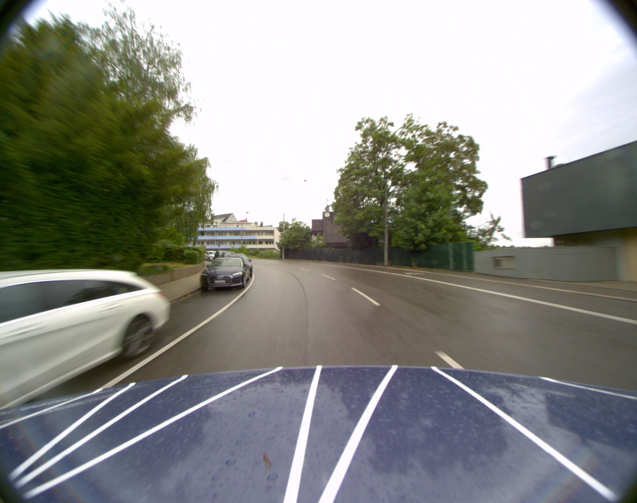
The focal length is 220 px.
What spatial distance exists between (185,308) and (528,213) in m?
17.3

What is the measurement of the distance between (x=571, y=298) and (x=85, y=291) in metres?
11.4

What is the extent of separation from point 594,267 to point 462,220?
13644mm

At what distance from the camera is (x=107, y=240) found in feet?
22.7

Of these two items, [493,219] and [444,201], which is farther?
[493,219]

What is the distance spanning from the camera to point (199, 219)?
1440 inches

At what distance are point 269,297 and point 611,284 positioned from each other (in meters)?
14.5

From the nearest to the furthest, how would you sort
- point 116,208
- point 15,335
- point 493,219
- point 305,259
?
point 15,335
point 116,208
point 493,219
point 305,259

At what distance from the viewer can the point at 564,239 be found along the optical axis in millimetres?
12067

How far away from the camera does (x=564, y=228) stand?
11063 mm

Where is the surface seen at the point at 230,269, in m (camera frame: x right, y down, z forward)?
(-4.07, 0.70, 10.16)

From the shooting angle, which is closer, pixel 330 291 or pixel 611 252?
pixel 330 291

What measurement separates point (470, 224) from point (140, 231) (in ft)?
94.6

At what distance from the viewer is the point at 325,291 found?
367 inches

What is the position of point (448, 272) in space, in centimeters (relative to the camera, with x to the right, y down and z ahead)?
(804, 117, 1397)

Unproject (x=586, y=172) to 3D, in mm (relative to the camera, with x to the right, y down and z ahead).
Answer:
(12365, -3750, 10352)

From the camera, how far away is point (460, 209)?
993 inches

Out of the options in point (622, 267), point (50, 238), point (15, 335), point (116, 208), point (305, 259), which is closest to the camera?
point (15, 335)

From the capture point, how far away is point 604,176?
9778 millimetres

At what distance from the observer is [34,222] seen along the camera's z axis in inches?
197

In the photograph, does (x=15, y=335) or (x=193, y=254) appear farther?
(x=193, y=254)

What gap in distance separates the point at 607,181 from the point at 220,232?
74.3 metres

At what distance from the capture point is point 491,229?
75.3 ft
